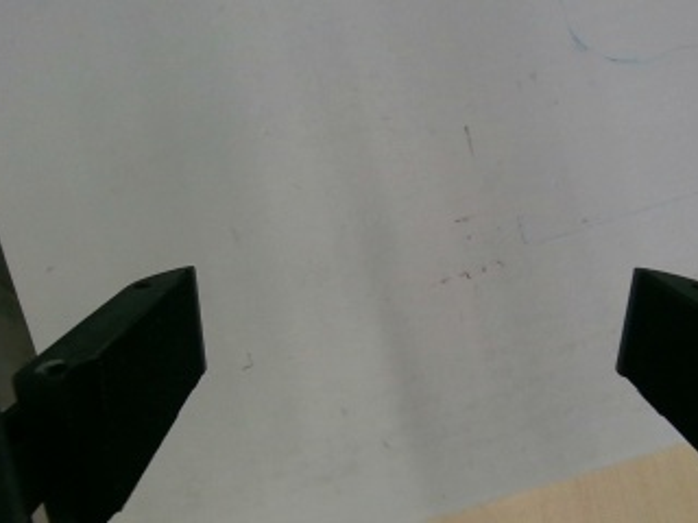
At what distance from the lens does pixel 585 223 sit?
0.231 meters

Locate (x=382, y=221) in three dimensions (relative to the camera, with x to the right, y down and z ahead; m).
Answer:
(0.017, -0.020, 0.233)

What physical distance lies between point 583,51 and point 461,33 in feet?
0.202

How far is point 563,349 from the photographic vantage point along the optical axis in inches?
9.16

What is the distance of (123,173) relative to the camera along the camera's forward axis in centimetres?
23.6

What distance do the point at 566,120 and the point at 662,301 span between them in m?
0.173

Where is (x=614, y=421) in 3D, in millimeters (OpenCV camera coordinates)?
(134, 81, 233)

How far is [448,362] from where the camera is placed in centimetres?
23.4

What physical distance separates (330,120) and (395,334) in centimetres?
11.0

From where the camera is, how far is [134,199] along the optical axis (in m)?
0.236

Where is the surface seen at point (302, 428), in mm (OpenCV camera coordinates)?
(-23, 83, 236)

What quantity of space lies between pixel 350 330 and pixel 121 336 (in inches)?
6.65

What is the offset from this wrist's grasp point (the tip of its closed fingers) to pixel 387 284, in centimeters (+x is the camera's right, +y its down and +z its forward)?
(0.6, 0.5, 12.2)

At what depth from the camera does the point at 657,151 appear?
0.230 m

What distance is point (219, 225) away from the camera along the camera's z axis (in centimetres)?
23.5

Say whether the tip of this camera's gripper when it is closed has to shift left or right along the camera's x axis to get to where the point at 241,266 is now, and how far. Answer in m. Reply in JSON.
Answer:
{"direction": "left", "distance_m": 0.066}

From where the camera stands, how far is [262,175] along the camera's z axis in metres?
0.234

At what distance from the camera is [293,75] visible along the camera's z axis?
233 mm

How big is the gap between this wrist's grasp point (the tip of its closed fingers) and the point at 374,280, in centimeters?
12.2

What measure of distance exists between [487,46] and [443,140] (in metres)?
0.051

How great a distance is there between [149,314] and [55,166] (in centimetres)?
20.1

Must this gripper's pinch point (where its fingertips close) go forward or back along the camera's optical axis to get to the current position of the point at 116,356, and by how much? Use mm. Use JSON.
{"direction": "back", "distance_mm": 42}
